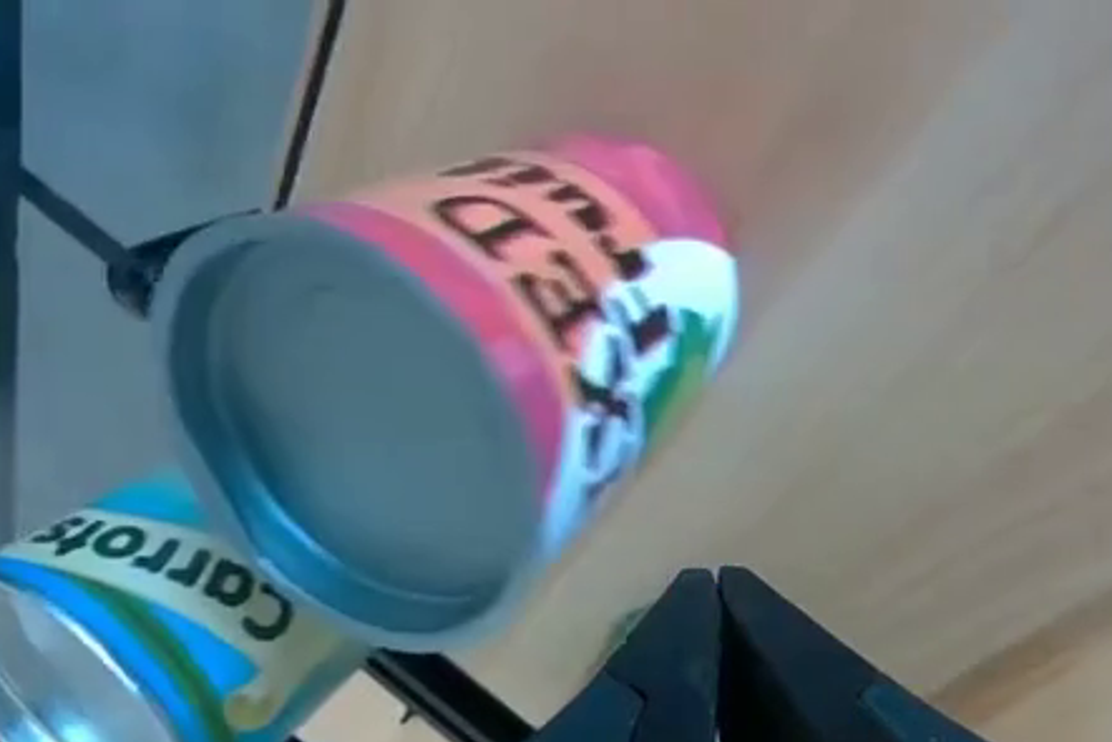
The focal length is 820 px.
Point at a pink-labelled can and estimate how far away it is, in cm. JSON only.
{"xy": [444, 338], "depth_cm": 10.0}
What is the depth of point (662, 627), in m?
0.084
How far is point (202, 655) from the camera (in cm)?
14.4
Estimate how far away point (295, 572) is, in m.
0.130
